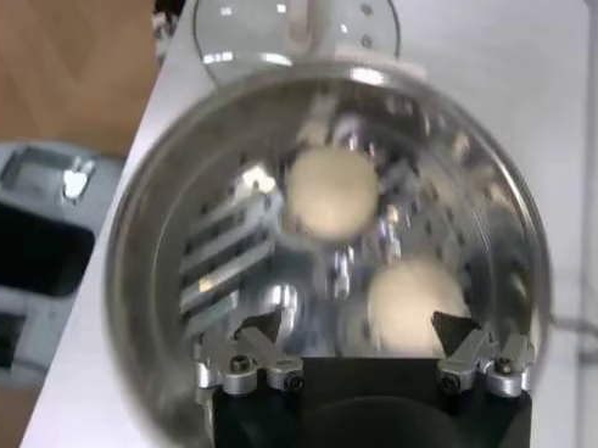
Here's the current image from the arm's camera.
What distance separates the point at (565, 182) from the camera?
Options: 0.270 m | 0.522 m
0.522 m
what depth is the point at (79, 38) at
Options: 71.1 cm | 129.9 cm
129.9 cm
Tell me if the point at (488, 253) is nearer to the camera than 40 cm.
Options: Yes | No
Yes
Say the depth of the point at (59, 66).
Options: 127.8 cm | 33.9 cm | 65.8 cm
127.8 cm
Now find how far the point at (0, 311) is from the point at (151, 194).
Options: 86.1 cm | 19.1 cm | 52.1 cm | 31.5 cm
86.1 cm
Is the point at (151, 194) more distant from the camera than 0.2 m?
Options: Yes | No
Yes
